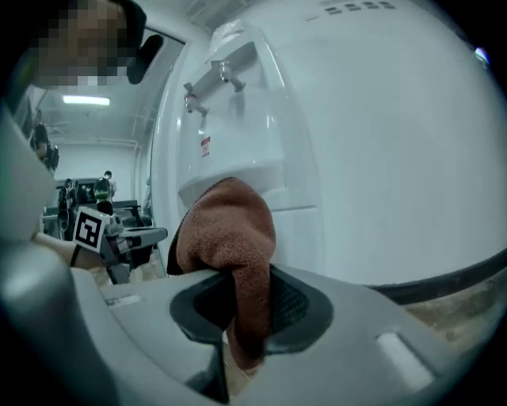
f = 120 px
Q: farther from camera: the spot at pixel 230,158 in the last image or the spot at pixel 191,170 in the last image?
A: spot at pixel 191,170 in the last image
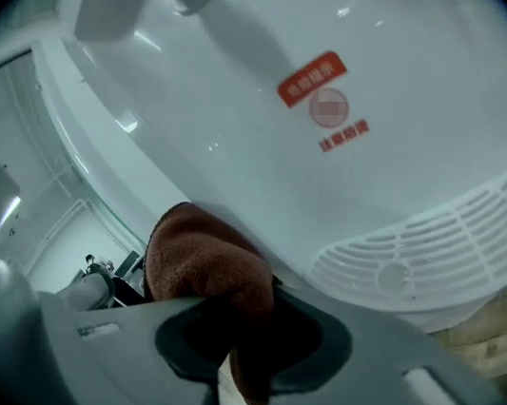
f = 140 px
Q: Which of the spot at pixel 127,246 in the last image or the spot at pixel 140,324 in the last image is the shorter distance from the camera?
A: spot at pixel 140,324 in the last image
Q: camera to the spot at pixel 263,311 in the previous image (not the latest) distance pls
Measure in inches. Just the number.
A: 3.0
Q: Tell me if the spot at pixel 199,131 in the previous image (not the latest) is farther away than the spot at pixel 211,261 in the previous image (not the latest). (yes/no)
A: yes
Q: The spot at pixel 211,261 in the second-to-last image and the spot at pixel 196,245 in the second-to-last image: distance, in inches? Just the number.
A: 0.6
